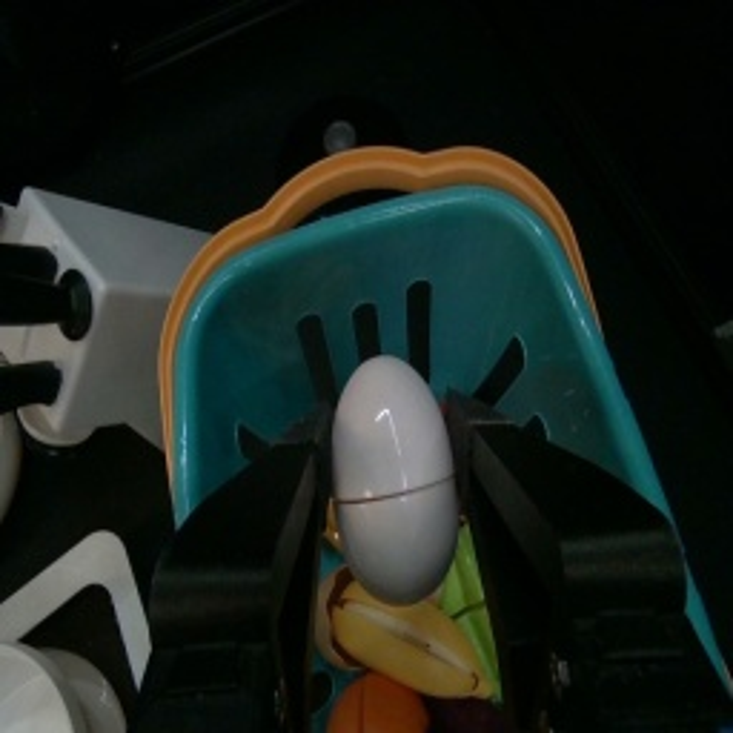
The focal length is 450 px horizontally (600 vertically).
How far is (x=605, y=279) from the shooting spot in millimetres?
340

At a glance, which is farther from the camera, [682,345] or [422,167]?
[682,345]

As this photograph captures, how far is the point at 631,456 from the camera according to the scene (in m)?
0.169

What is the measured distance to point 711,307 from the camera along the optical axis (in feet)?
1.020

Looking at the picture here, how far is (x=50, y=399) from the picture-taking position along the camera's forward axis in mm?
211

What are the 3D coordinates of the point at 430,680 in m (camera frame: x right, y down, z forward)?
(0.029, 0.113, 0.212)

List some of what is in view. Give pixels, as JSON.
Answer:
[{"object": "teal basket", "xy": [430, 287]}, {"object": "white egg", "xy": [390, 473]}]

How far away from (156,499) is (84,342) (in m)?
0.124

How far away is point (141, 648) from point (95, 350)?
0.151 meters

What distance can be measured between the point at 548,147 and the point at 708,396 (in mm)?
188

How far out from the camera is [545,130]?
380mm

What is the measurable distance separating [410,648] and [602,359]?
0.431ft

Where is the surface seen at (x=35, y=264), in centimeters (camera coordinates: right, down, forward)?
(-15.3, -3.4, 20.4)

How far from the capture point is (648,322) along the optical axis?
328 millimetres

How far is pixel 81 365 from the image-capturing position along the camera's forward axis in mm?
209

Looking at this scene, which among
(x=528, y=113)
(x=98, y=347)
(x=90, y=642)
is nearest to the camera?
(x=98, y=347)

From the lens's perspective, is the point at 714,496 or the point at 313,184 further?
the point at 714,496

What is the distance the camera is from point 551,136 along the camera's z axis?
378 mm
